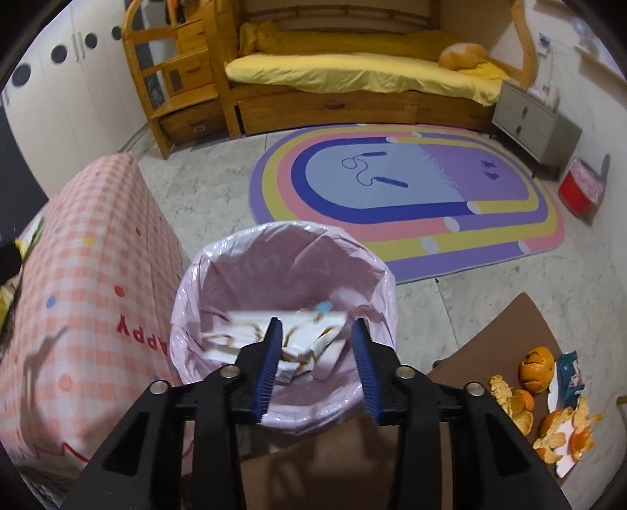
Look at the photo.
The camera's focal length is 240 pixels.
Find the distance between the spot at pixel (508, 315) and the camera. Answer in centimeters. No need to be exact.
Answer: 22 cm
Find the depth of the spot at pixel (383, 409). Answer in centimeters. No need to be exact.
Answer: 6 cm
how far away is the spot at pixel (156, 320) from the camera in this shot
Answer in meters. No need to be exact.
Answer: 0.25 m
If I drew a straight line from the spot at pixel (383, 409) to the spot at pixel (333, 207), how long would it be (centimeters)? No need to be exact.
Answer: 72 cm
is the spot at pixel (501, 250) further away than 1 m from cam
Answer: no
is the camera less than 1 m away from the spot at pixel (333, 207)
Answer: yes
